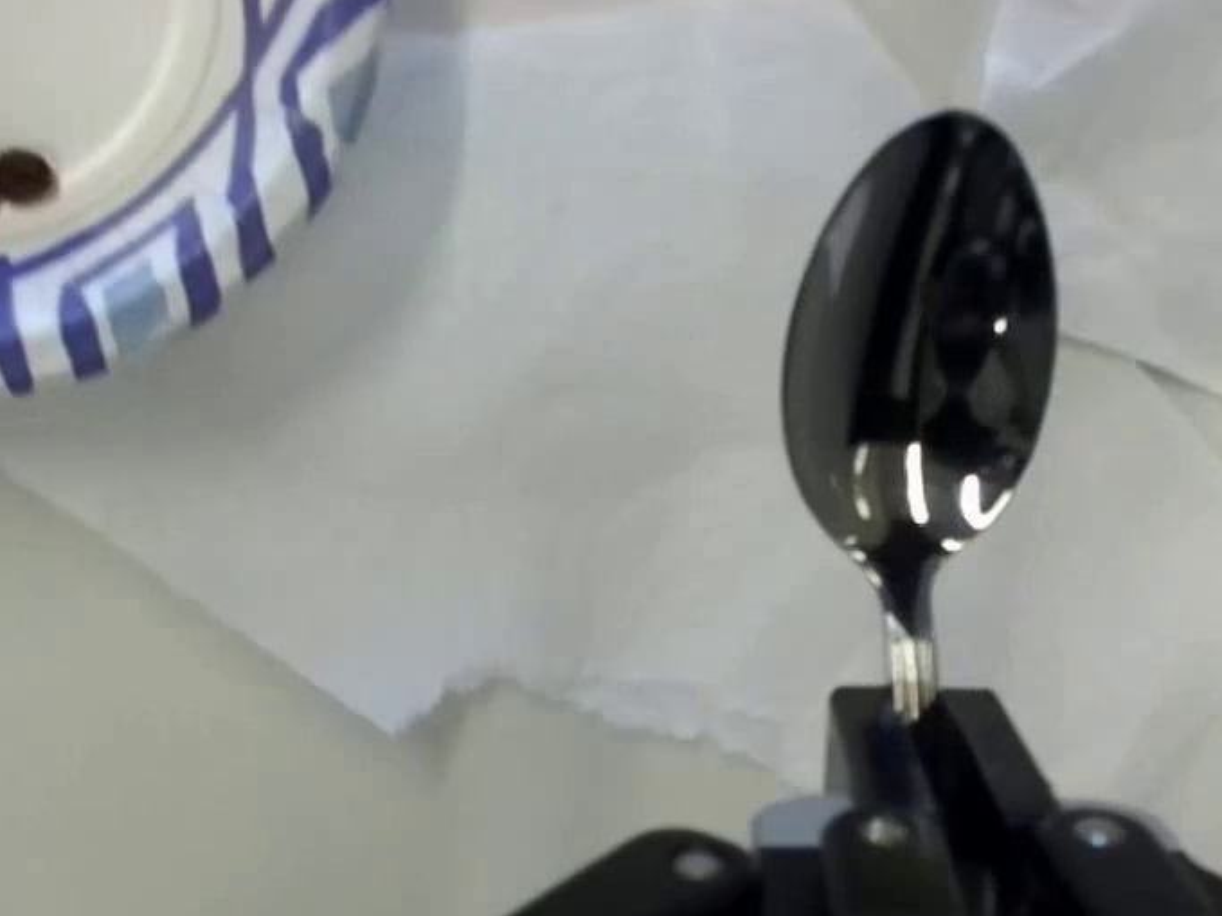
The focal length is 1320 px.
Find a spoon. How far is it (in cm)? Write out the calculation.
Location: (927, 303)
Edges: (783, 381), (1037, 441)
Size in pixels = sqrt((1037 - 783)^2 + (441 - 381)^2) = 261 px
True size: about 3.4 cm
Depth = focal length * true size / size in pixels = 1320 * 3.4 / 261 = 17.2 cm
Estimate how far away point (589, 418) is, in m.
0.277
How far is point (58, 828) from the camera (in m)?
0.263
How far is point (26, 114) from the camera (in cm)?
23.0
